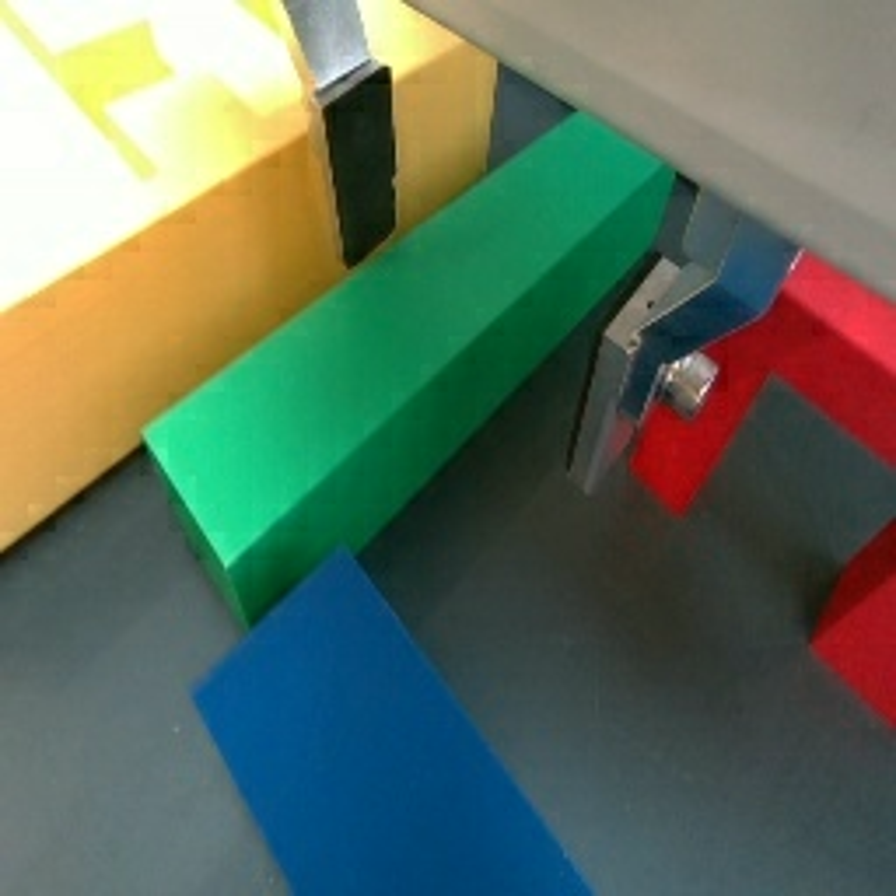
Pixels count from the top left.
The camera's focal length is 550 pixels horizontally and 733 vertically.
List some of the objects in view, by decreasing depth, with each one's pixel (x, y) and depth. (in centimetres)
1. red block: [855, 635]; 14.1 cm
2. yellow block: [166, 201]; 14.0 cm
3. green rectangular block: [316, 435]; 13.0 cm
4. red block: [827, 337]; 11.7 cm
5. blue rectangular block: [358, 768]; 9.7 cm

